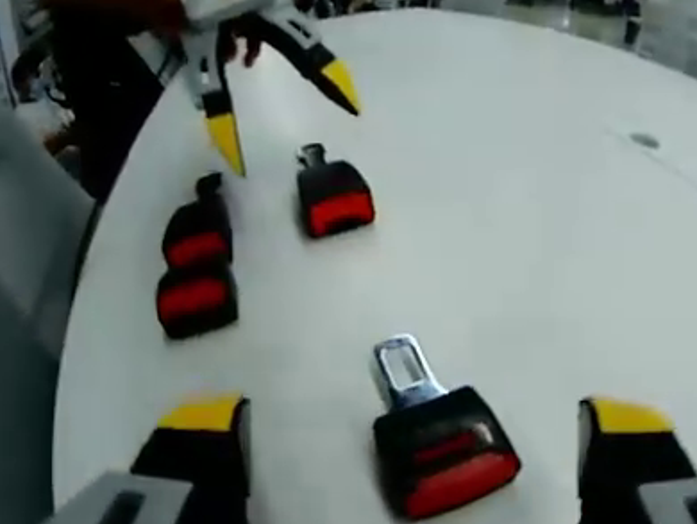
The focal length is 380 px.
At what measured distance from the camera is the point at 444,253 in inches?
9.47

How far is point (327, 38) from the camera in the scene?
0.95 metres

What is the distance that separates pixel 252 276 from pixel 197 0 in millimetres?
202

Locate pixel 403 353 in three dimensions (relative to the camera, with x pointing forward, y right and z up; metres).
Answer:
(0.187, 0.027, -0.047)

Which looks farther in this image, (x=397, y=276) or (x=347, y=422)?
(x=397, y=276)

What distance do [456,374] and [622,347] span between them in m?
0.10

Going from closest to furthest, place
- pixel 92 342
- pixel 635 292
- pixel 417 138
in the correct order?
pixel 635 292, pixel 92 342, pixel 417 138

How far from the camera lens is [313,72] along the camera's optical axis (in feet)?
0.87

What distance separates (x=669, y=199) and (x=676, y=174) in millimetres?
67

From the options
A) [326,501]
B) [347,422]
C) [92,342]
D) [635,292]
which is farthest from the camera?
[92,342]

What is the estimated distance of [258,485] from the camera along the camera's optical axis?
5.77 inches

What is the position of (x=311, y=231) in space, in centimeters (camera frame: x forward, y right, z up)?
(26.5, -2.6, 2.1)

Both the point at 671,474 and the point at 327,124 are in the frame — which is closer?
the point at 671,474

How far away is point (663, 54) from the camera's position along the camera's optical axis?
2.160 ft

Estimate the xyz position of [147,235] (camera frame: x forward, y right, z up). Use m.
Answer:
(0.311, -0.185, 0.022)

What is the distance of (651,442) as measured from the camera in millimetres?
57

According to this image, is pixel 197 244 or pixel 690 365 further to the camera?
pixel 197 244

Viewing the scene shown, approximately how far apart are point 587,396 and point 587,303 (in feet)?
0.21

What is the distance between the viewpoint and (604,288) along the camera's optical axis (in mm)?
194

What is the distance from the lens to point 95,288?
26.6cm

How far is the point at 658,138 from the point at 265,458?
1.683 ft

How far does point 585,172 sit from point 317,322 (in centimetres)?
27.0

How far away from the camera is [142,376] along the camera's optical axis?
19.9 centimetres
